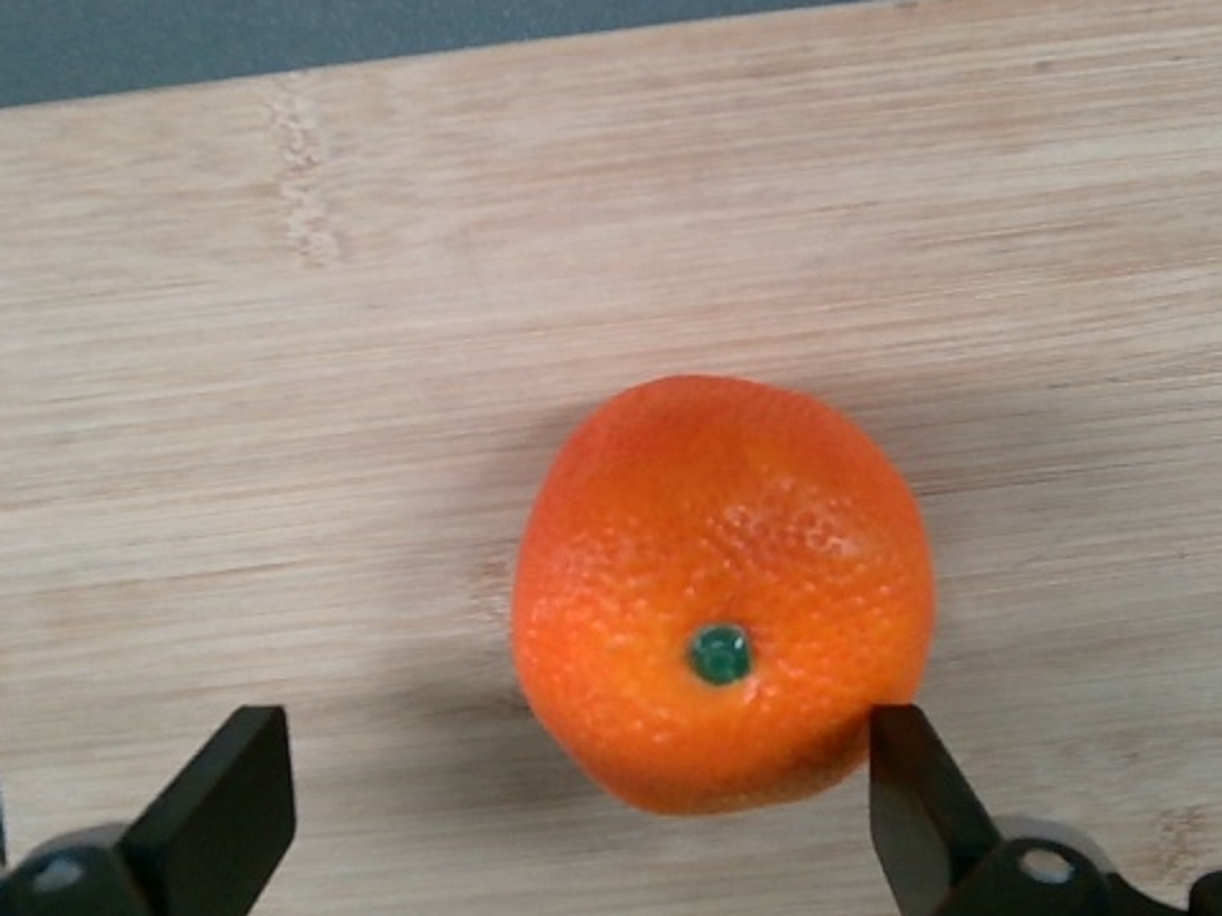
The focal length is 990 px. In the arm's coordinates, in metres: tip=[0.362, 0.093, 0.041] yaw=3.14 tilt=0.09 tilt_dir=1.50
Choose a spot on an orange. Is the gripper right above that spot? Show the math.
Orange: pixel (725, 580)
Where the gripper would land: (583, 767)
Error right in the picture ≈ 0.023 m
Error up in the picture ≈ 0.039 m
Picture right, in the arm's axes = (cos(yaw), sin(yaw)) = (cos(3.14), sin(3.14)) = (-1.000, 0.002)
Picture up, in the arm's axes = (-sin(yaw), cos(yaw)) = (-0.002, -1.000)
Move = error right × picture right + error up × picture up = 0.023 × (-1.000, 0.002) + 0.039 × (-0.002, -1.000) = (-0.023, -0.039) m
Goal = tip + move = (0.362, 0.093) + (-0.023, -0.039) = (0.339, 0.054) m
Distance to move = √((-0.023)² + (-0.039)²) = 0.045 m
Lined up (within 0.02 m)? 0.045 ≥ 0.02, so no
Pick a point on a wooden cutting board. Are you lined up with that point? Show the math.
Wooden cutting board: pixel (233, 358)
Where the gripper would land: (583, 767)
Error right in the picture ≈ -0.066 m
Error up in the picture ≈ 0.066 m
Picture right, in the arm's axes = (cos(yaw), sin(yaw)) = (cos(3.14), sin(3.14)) = (-1.000, 0.002)
Picture up, in the arm's axes = (-sin(yaw), cos(yaw)) = (-0.002, -1.000)
Move = error right × picture right + error up × picture up = -0.066 × (-1.000, 0.002) + 0.066 × (-0.002, -1.000) = (0.066, -0.066) m
Goal = tip + move = (0.362, 0.093) + (0.066, -0.066) = (0.428, 0.027) m
Distance to move = √(0.066² + (-0.066)²) = 0.093 m
Lined up (within 0.02 m)? 0.093 ≥ 0.02, so no
